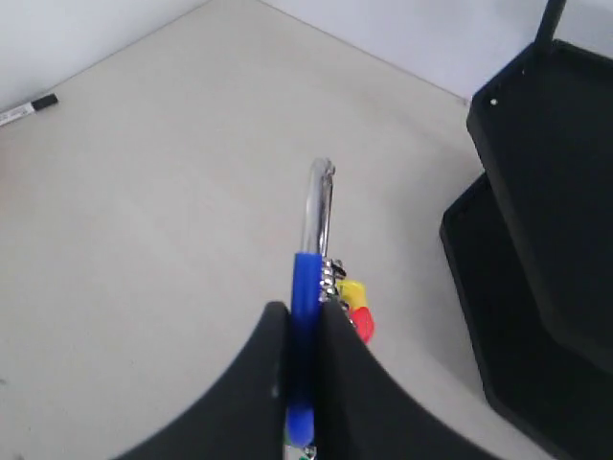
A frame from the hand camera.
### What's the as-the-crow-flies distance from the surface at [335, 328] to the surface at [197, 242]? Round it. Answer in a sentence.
The direct distance between the surface at [335, 328] and the surface at [197, 242] works out to 45cm.

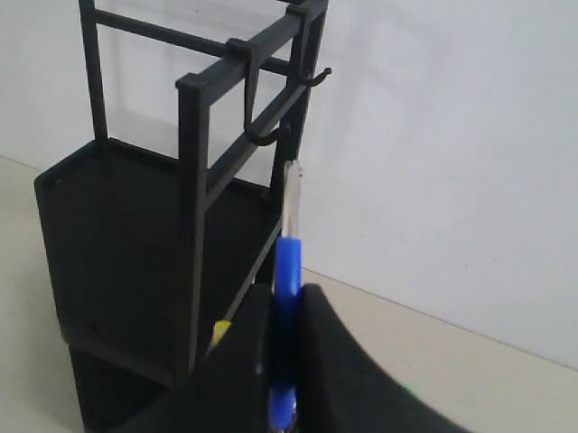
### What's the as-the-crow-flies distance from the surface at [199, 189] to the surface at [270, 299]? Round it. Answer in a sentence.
The direct distance between the surface at [199, 189] and the surface at [270, 299] works out to 11cm.

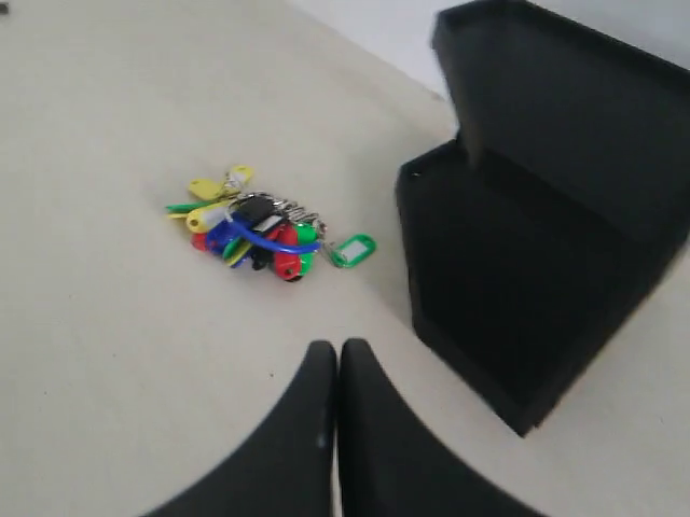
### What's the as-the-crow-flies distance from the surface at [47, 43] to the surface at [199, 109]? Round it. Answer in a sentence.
The direct distance between the surface at [47, 43] and the surface at [199, 109] works out to 23cm.

